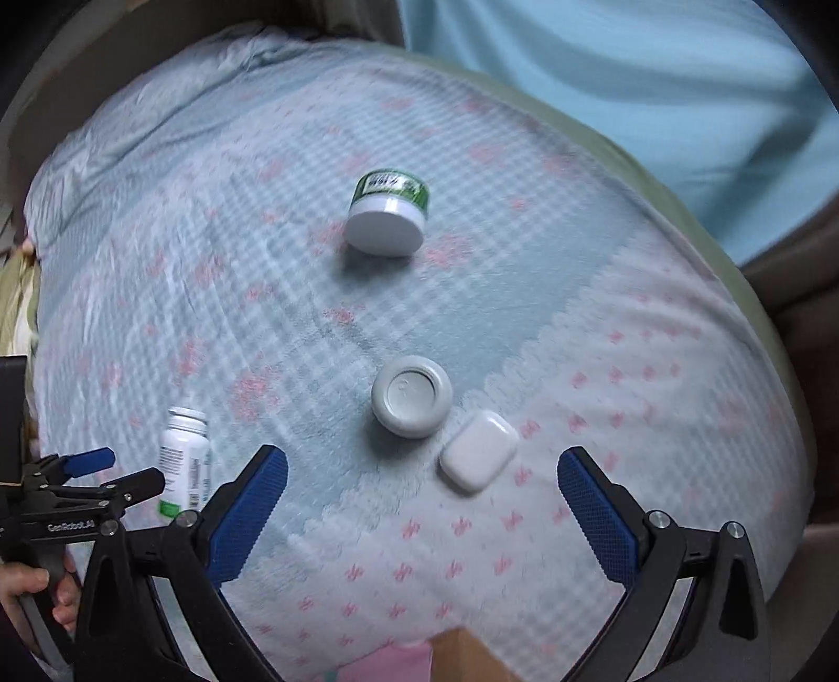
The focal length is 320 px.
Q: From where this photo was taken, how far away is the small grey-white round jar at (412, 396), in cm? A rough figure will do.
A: 21
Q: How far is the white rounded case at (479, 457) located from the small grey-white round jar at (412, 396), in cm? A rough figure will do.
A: 7
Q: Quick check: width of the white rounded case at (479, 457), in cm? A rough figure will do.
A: 6
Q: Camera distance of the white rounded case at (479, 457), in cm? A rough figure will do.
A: 22
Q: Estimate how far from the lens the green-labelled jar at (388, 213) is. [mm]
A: 233
